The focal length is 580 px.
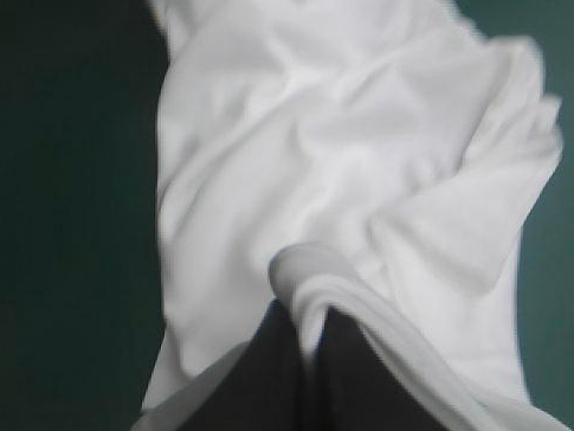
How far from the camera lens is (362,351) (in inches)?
3.76

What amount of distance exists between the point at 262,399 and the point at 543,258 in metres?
0.34

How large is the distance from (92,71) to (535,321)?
0.33m

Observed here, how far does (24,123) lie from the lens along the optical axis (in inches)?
14.66

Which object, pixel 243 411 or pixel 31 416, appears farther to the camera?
pixel 31 416

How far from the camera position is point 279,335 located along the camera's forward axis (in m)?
0.10

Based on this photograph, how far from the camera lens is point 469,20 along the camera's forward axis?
1.480 feet

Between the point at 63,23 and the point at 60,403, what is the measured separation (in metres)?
0.25

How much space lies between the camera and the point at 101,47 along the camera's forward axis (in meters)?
0.40

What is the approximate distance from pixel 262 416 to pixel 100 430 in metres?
0.26

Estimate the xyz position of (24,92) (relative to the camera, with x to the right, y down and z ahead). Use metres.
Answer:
(-0.170, -0.080, 0.382)

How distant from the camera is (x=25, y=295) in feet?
1.08

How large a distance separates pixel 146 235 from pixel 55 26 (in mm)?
172

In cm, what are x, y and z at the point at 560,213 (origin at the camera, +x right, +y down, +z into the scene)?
(18.2, -0.1, 38.8)

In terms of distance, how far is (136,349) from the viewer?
0.32 metres

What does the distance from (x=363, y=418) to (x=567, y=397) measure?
0.31m

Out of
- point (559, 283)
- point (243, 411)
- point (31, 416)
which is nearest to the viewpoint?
point (243, 411)

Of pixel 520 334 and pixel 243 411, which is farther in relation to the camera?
pixel 520 334

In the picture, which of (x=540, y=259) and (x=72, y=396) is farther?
(x=540, y=259)

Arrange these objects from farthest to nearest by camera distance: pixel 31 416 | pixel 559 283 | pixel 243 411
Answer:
pixel 559 283 → pixel 31 416 → pixel 243 411

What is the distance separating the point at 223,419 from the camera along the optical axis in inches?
3.06

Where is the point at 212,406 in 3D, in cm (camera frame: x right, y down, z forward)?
(-1.0, 2.6, 8.1)

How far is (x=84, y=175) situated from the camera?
362 mm
